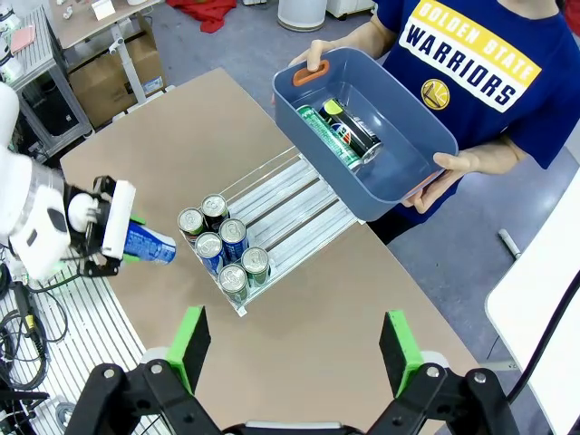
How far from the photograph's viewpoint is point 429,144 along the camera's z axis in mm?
522

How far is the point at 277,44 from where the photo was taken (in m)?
2.250

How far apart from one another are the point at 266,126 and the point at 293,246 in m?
0.358

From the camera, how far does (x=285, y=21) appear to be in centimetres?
226.0

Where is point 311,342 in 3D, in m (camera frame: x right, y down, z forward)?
(0.048, 0.251, 0.675)

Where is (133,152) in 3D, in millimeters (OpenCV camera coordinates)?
(-435, -205, 826)

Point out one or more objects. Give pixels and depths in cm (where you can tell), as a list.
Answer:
- person (471,72): 46.8 cm
- green can (330,137)
- black can (352,134): 53.2 cm
- dark blue tub (399,195)

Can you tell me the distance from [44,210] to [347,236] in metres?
0.641

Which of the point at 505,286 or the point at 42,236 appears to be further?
the point at 505,286

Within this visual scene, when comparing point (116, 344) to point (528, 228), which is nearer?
point (116, 344)

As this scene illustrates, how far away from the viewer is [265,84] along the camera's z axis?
208.4cm

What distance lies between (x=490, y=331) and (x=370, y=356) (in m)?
1.420

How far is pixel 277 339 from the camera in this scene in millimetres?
674

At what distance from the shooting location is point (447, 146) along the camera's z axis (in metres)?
0.488

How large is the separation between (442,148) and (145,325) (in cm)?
70.1

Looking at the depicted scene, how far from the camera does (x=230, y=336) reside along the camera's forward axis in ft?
2.196

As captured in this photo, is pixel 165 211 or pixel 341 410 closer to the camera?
pixel 341 410

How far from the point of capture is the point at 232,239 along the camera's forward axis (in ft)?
1.975
